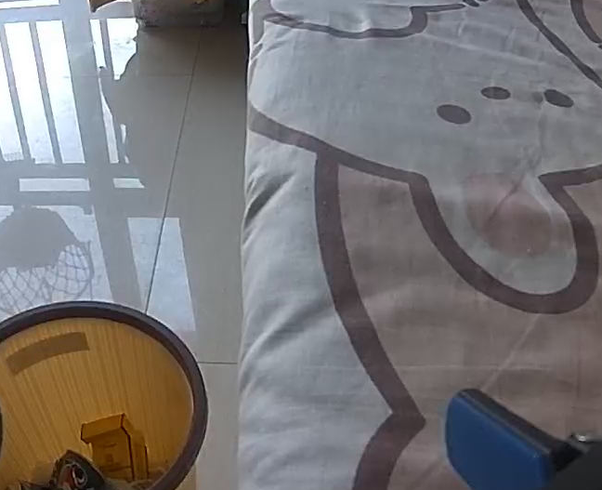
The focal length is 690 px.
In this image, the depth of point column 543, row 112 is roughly 0.391 m.
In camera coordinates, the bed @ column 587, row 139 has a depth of 0.374 m.
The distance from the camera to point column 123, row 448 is 0.711 m.
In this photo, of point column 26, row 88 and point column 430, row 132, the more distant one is point column 26, row 88.
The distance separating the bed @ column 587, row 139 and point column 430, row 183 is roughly 0.117 m.
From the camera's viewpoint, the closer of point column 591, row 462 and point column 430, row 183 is point column 591, row 462.
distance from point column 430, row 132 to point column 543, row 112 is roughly 0.082 m
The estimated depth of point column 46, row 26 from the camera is 1.668 m.
